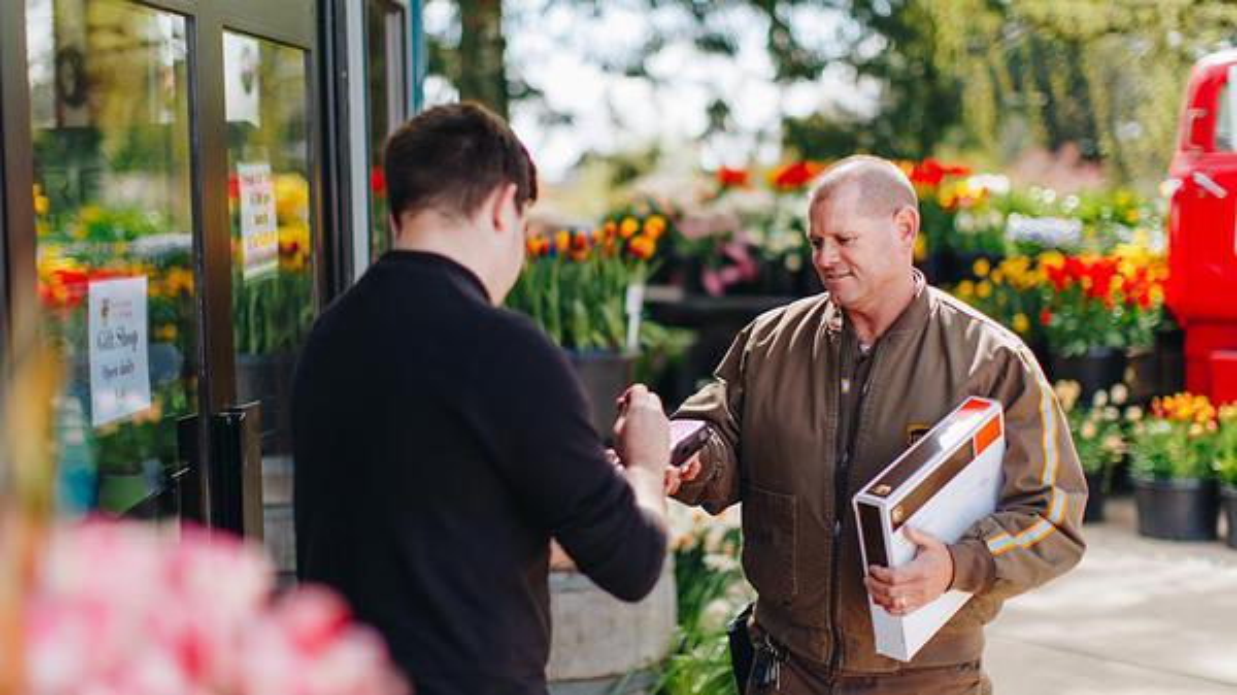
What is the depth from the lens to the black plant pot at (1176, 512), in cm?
757.8
